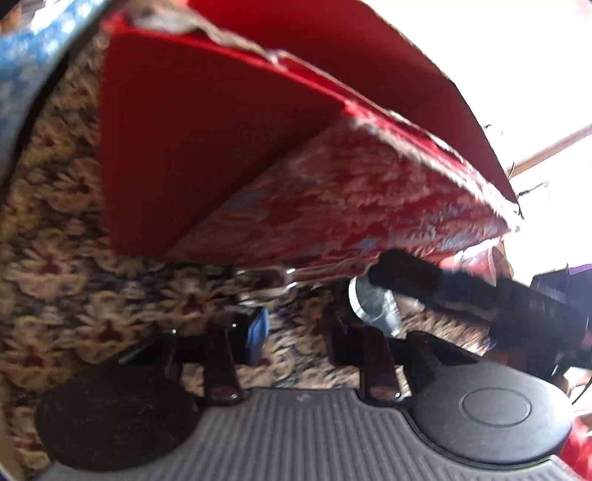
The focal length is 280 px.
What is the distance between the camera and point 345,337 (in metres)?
0.100

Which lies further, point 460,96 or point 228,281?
point 460,96

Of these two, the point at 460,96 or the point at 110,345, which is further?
the point at 460,96

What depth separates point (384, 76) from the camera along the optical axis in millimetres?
254

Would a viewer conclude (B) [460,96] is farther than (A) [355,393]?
Yes

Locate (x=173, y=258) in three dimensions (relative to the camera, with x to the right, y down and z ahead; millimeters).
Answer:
(-71, 7, 136)

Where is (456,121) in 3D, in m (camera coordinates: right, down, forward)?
(0.185, -0.151, 0.272)

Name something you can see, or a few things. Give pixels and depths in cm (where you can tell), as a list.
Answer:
- red box (333,200)
- patterned cloth (74,259): 10.8 cm

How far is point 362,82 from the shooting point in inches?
10.28

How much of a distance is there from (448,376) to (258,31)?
0.892ft

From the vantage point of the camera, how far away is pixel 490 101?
0.745m

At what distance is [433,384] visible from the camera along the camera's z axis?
5.9 centimetres

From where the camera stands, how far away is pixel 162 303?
132mm

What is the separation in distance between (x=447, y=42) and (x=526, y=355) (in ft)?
2.562

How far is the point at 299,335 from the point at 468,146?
0.273m

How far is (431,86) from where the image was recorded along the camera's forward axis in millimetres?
264

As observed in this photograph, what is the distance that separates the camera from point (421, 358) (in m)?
0.077

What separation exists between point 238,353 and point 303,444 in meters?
0.056
